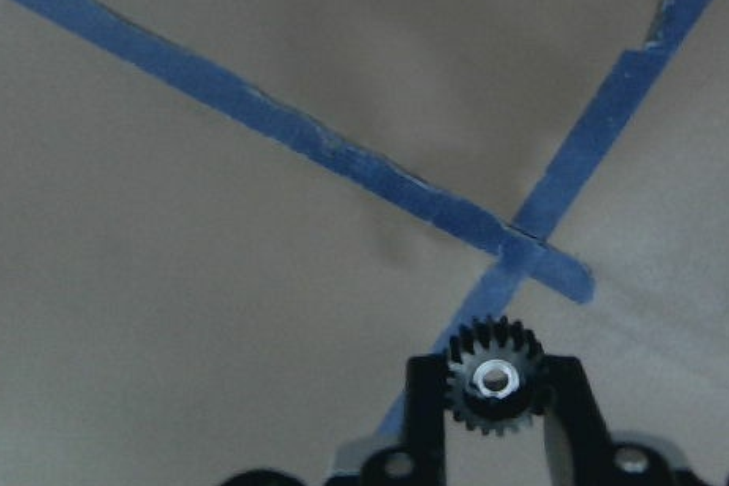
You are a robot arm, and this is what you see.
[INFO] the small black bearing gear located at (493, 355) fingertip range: 0.8 inches
